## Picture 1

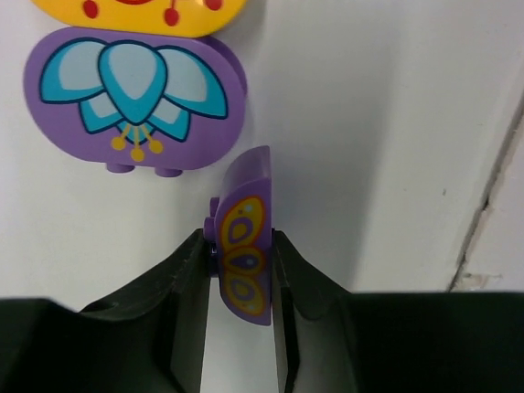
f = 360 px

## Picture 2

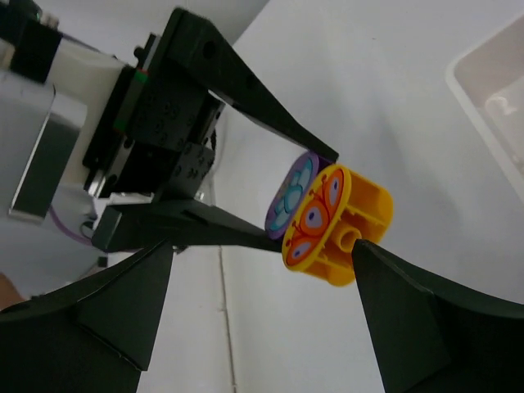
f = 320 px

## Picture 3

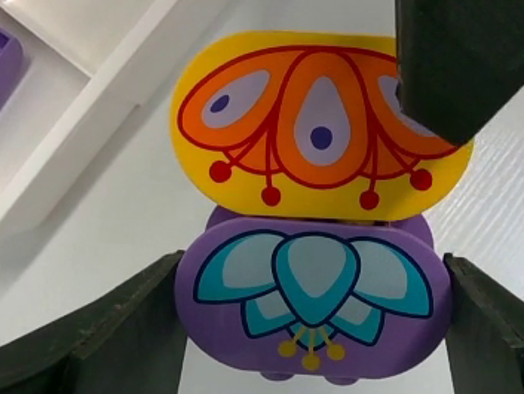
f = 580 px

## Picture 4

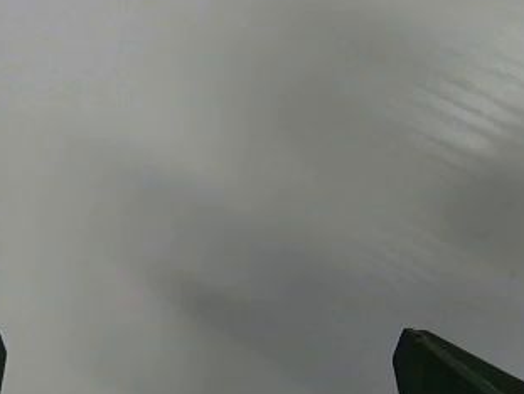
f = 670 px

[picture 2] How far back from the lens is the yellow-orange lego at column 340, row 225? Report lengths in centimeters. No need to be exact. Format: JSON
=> {"value_cm": 16}
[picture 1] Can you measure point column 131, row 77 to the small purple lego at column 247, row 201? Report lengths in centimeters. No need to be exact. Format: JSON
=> {"value_cm": 5}
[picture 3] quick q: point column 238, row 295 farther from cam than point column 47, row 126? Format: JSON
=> {"value": false}
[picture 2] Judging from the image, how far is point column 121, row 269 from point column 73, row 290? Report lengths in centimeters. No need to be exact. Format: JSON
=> {"value_cm": 2}
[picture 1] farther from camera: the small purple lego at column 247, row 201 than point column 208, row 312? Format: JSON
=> {"value": false}
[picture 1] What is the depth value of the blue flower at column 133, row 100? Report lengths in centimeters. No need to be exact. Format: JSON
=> {"value_cm": 10}
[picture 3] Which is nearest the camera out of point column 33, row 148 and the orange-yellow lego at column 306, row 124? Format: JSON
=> {"value": "orange-yellow lego at column 306, row 124"}
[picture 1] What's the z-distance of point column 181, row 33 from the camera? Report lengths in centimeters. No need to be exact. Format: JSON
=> {"value_cm": 9}
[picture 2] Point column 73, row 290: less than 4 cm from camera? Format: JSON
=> {"value": false}
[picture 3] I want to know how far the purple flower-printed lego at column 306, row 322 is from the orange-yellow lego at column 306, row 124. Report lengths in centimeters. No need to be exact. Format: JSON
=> {"value_cm": 4}
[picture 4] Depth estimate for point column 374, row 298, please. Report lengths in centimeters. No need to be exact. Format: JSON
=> {"value_cm": 21}
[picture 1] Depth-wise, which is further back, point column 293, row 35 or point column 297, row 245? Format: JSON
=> {"value": "point column 297, row 245"}
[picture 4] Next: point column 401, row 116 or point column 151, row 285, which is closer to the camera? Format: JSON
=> {"value": "point column 401, row 116"}
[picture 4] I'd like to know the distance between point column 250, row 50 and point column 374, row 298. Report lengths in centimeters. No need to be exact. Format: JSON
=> {"value_cm": 9}
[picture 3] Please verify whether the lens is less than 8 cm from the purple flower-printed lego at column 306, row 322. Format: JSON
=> {"value": false}
